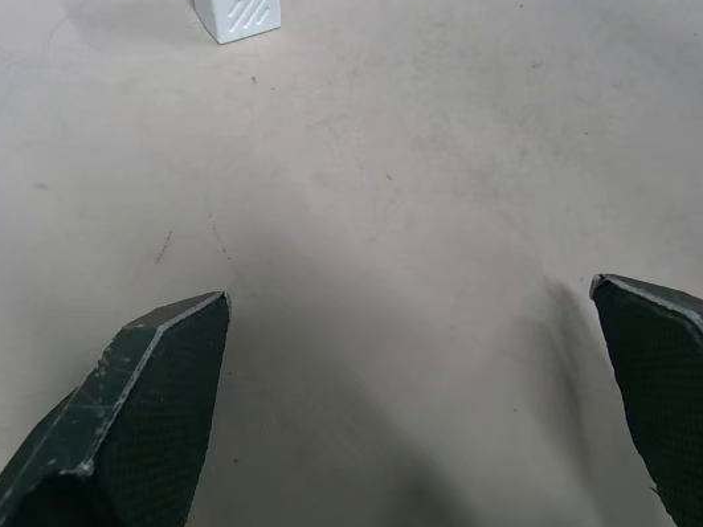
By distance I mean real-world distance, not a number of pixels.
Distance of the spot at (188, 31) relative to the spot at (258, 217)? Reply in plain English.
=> Best guess: 7.6 centimetres.
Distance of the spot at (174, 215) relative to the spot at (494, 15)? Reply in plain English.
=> Best guess: 12.0 centimetres.
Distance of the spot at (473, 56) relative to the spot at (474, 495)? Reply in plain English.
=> Best guess: 12.3 centimetres.
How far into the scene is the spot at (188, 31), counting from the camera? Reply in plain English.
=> Roughly 15.8 centimetres from the viewpoint.
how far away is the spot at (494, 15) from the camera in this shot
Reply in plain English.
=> The depth is 16.7 centimetres.
